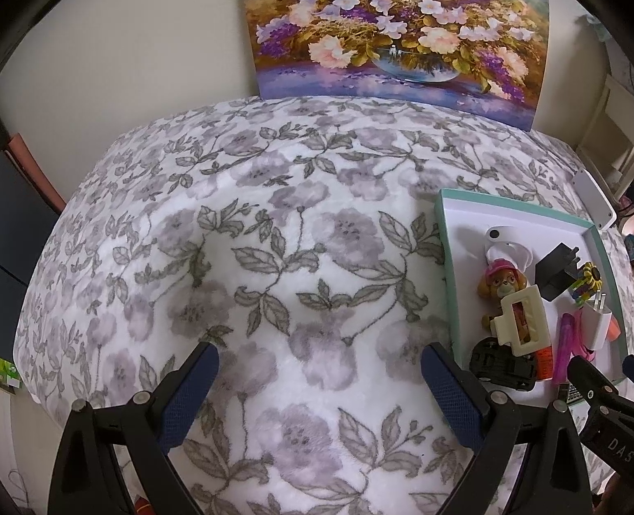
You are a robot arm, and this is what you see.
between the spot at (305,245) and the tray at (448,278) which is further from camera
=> That's the spot at (305,245).
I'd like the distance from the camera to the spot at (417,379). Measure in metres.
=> Maybe 0.177 metres.
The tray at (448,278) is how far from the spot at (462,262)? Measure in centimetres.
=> Looks like 3.7 centimetres.
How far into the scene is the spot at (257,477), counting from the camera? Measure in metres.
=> Looks like 0.143 metres.
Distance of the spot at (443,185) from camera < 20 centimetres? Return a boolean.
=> false
